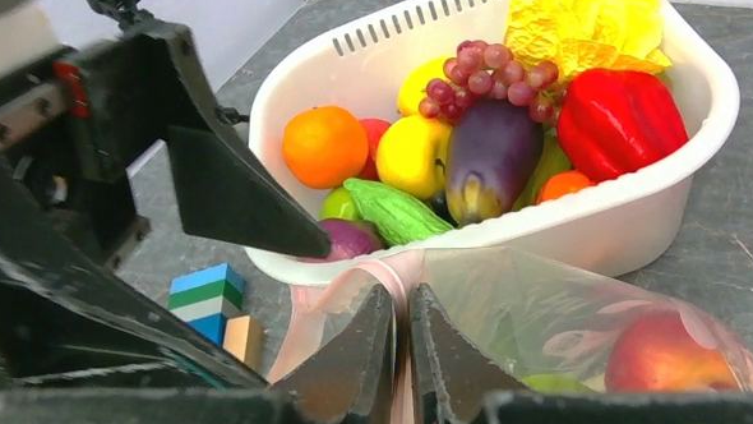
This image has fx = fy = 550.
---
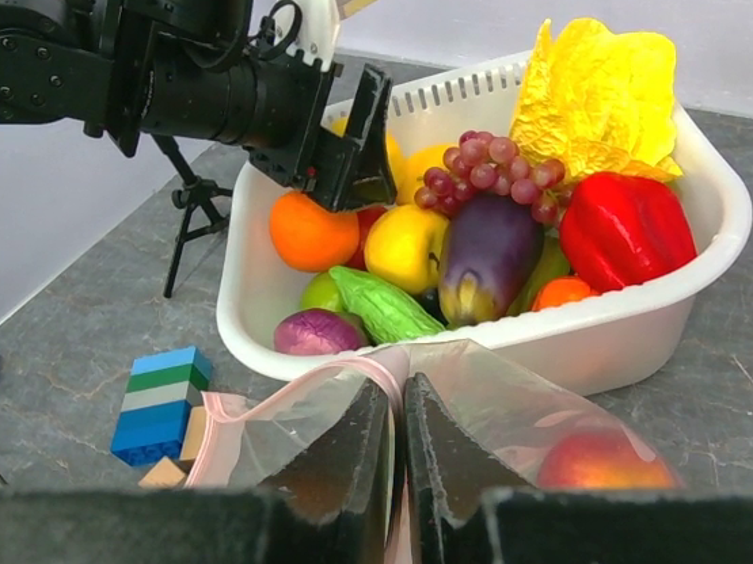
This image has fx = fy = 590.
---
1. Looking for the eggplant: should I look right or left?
right
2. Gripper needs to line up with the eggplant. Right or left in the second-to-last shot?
right
